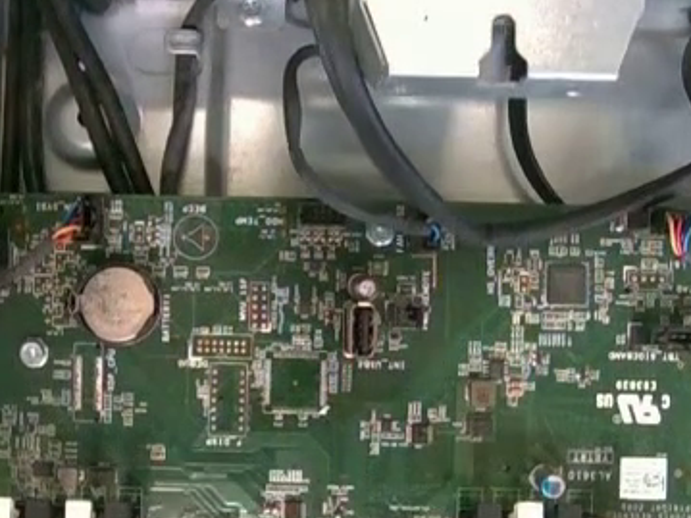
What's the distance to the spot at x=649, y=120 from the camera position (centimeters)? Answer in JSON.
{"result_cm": 23.8}

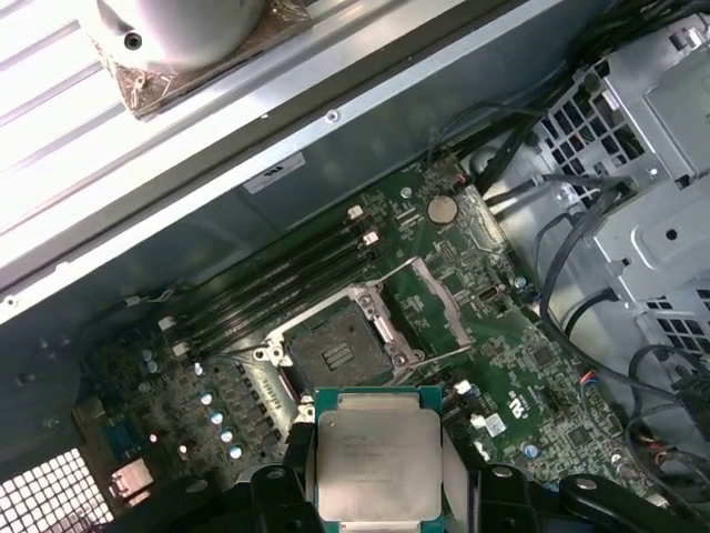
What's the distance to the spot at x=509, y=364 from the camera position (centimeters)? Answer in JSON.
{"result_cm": 30.2}

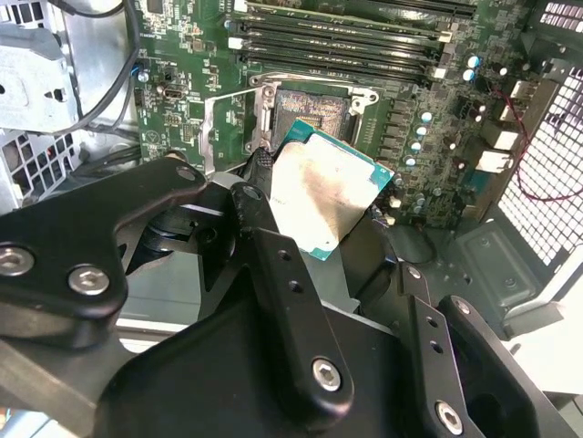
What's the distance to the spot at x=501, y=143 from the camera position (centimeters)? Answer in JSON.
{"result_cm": 27.6}

